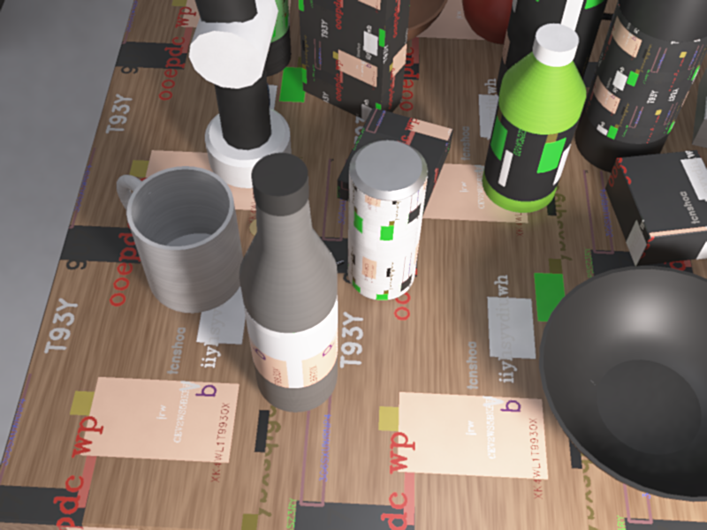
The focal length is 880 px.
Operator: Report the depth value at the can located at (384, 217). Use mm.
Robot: 597 mm.
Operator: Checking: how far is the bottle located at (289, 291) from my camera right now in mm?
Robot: 511 mm.
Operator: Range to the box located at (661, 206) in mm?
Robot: 695 mm.
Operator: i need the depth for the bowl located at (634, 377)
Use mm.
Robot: 650 mm.
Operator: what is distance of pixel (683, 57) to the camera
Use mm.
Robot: 655 mm.
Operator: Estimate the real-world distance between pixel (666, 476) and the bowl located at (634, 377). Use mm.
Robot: 80 mm.
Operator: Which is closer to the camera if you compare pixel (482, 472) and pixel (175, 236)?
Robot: Pixel (482, 472).
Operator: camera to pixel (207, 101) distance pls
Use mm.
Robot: 809 mm.
